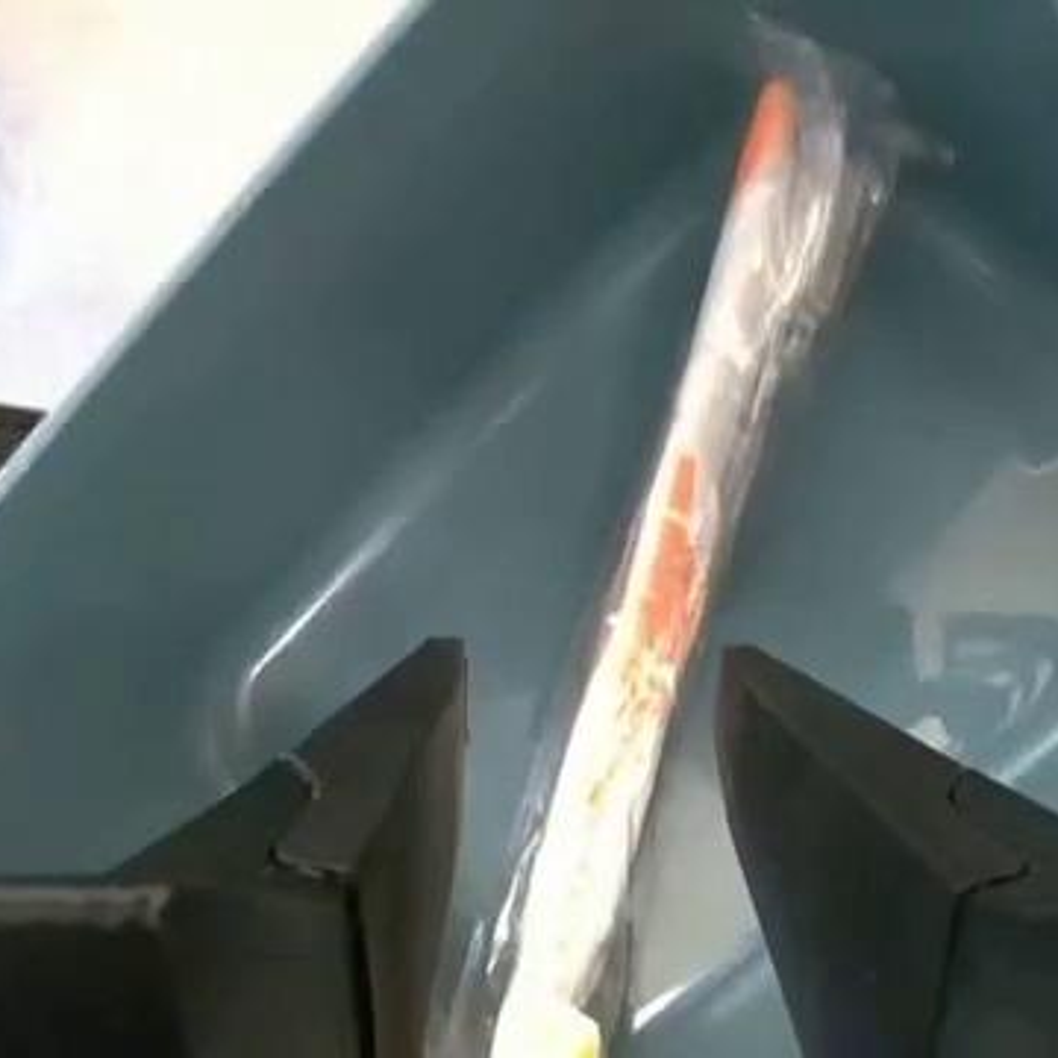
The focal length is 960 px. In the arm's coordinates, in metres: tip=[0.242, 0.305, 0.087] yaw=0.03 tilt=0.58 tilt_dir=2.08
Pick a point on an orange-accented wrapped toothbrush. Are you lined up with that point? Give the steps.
Orange-accented wrapped toothbrush: pixel (703, 530)
Where the gripper would land: (658, 699)
Error right in the image ≈ 0.009 m
Error up in the image ≈ 0.028 m
Image right, in the arm's axes = (cos(yaw), sin(yaw)) = (cos(0.03), sin(0.03)) = (1.000, 0.030)
Image up, in the arm's axes = (-sin(yaw), cos(yaw)) = (-0.030, 1.000)
Move = error right · image right + error up · image up = 0.009 · (1.000, 0.030) + 0.028 · (-0.030, 1.000) = (0.008, 0.028) m
New position = tip + move = (0.242, 0.305) + (0.008, 0.028) = (0.250, 0.333) m
Distance to move = √(0.008² + 0.028²) = 0.029 m
Lined up (within 0.02 m)? 0.029 ≥ 0.02, so no
